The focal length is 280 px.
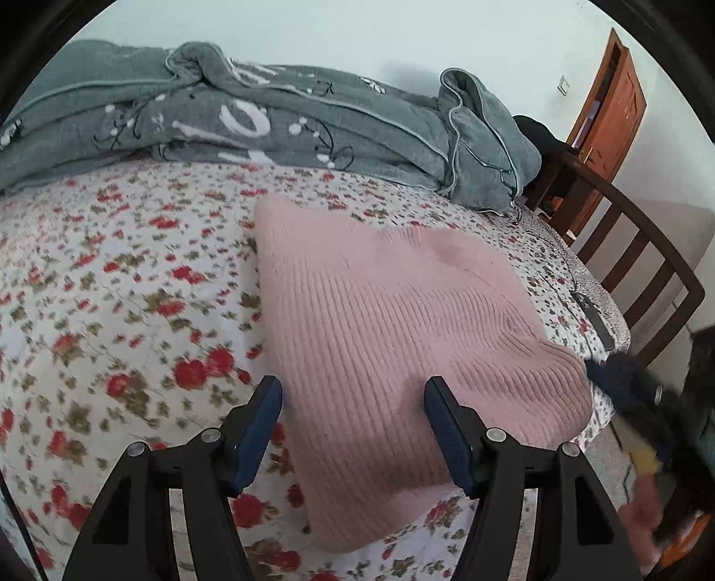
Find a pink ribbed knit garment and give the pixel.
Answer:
(380, 322)

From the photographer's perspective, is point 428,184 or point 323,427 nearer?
point 323,427

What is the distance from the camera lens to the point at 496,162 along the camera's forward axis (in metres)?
0.525

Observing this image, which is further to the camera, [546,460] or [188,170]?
[188,170]

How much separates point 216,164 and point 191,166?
1.75 inches

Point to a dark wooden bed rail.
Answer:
[635,250]

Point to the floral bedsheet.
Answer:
[112,277]

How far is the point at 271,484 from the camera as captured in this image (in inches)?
4.82

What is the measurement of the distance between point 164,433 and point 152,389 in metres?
0.029

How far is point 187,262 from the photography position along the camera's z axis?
0.213m

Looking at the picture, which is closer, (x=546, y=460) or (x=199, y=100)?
(x=546, y=460)

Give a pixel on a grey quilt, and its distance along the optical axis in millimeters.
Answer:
(268,116), 370 millimeters

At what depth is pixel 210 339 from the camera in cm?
16.7

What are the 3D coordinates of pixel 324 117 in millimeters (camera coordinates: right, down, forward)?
(-50, -346, 404)

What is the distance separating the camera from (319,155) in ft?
1.469

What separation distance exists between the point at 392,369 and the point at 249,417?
0.068 meters

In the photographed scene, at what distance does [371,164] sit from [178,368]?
503mm

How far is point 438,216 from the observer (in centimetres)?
48.4

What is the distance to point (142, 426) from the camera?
4.33 inches

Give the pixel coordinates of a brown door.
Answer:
(612, 103)

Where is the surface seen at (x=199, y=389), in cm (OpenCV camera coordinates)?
(-9.0, 4.7, 14.0)

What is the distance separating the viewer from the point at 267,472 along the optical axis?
0.127 meters
